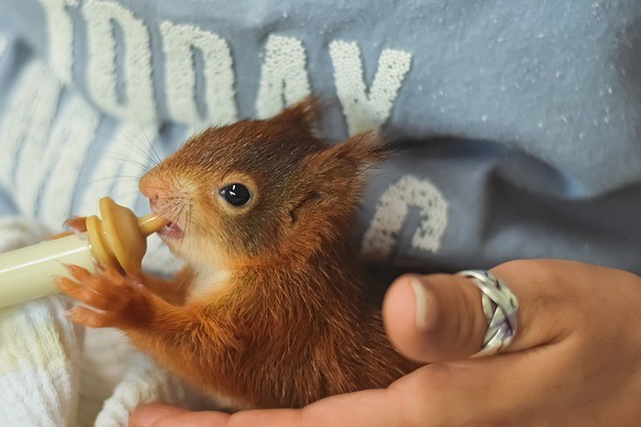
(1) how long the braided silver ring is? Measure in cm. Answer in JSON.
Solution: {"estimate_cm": 2.1}
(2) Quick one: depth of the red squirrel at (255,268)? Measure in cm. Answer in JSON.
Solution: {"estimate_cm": 34.2}
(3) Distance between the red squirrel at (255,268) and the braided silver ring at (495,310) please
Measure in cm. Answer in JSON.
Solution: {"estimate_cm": 8.3}
